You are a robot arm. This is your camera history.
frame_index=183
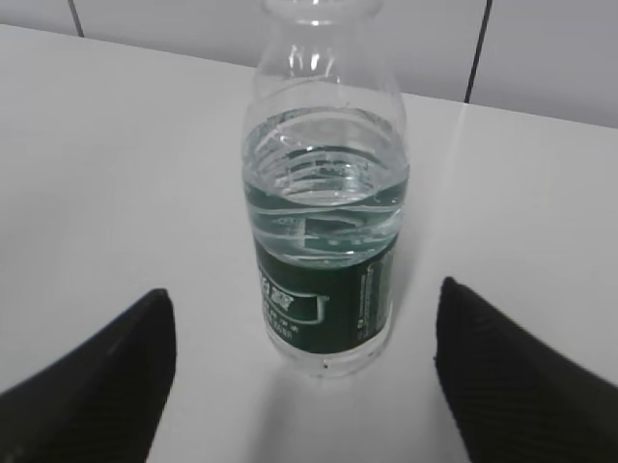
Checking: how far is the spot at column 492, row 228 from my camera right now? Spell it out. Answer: eleven inches
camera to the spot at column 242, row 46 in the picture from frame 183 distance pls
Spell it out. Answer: nineteen inches
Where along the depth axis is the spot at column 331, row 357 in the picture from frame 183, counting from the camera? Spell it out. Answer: eight inches
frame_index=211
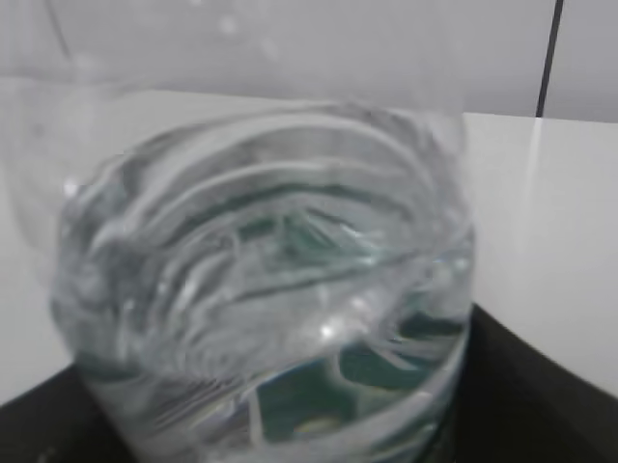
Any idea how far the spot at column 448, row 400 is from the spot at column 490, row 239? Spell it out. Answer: four inches
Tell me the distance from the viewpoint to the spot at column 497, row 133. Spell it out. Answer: eleven inches
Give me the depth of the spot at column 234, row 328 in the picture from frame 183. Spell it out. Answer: nine inches
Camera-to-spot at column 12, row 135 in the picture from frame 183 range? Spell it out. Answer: fourteen inches
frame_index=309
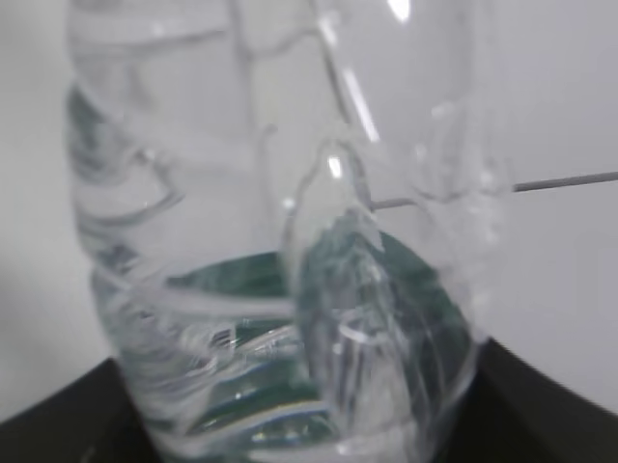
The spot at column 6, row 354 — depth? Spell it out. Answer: eight inches
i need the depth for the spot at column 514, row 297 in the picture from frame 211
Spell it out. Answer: seven inches
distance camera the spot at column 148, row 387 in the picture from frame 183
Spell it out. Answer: four inches
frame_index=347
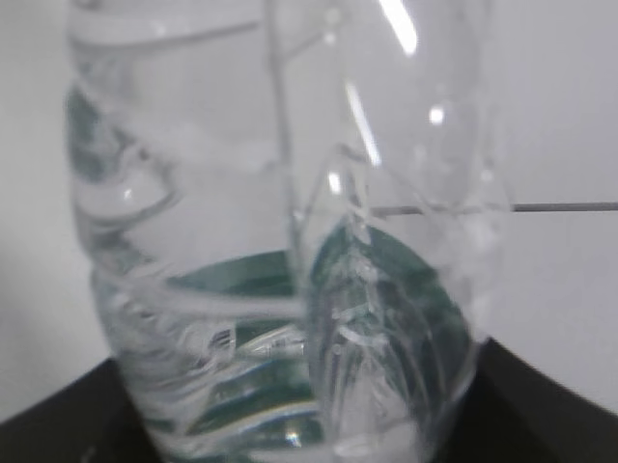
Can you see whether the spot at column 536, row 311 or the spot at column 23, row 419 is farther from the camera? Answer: the spot at column 536, row 311
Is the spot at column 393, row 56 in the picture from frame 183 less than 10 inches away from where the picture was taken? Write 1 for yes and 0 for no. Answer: 0
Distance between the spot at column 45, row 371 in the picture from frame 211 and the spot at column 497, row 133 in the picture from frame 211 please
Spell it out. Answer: ten inches
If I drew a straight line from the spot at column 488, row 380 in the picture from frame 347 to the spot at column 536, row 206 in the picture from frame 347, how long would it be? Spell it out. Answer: ten inches
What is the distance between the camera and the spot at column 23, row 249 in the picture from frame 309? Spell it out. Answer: nine inches
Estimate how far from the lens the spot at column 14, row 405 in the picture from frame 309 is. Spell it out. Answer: eight inches
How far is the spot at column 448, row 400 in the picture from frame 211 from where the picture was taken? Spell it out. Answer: four inches
